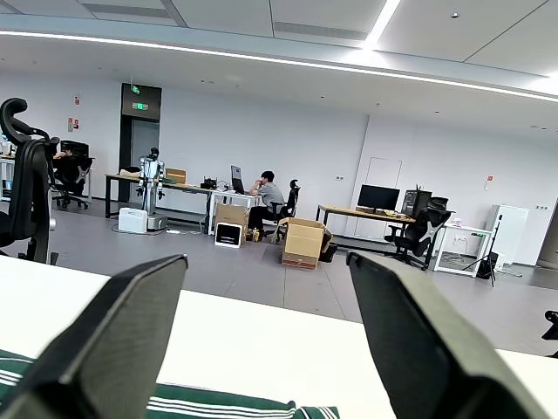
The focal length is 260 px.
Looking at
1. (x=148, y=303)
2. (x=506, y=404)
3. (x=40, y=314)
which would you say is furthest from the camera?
(x=40, y=314)

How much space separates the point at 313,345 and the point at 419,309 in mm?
339

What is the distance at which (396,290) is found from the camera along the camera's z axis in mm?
68

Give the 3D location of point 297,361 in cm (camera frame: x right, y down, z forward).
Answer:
(2.8, 16.4, 33.2)

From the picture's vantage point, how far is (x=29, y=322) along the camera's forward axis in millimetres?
340

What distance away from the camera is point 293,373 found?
31.3 cm

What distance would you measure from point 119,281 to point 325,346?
353mm

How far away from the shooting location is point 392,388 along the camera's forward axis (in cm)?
7.0

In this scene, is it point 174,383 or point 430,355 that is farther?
point 174,383

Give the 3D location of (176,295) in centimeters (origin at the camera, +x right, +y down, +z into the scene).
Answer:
(-3.4, 2.2, 9.2)

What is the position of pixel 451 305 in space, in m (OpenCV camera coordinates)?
(0.042, 0.018, 0.063)

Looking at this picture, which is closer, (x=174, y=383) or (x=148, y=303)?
(x=148, y=303)

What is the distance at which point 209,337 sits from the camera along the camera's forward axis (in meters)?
0.359

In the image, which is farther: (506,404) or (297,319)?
(297,319)

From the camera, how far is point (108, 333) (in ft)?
0.188

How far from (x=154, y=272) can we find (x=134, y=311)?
0.012 meters

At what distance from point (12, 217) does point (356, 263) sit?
4.210 ft

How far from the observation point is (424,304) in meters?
0.062

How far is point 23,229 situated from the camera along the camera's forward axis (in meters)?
0.948

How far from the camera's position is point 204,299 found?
17.45 inches

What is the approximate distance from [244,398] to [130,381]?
24.4cm

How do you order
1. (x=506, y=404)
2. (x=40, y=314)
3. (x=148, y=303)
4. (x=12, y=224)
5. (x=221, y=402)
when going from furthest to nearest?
1. (x=12, y=224)
2. (x=40, y=314)
3. (x=221, y=402)
4. (x=148, y=303)
5. (x=506, y=404)

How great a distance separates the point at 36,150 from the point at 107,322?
4.092ft
